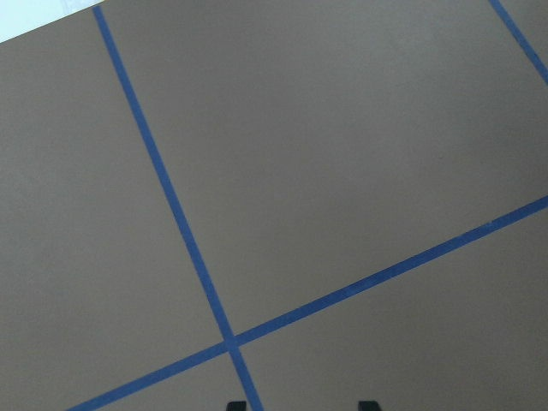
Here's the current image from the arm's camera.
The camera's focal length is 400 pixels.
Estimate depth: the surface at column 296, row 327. ~36.4 cm.
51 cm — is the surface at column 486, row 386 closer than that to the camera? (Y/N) Y.
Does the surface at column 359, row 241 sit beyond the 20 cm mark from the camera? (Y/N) Y.
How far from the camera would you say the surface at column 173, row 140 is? ~41.1 cm.
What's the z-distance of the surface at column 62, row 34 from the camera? ~44.6 cm.
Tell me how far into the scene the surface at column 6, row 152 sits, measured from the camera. ~41.6 cm.
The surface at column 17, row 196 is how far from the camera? ~40.4 cm.
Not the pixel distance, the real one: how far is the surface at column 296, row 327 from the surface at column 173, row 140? ~22.2 cm.
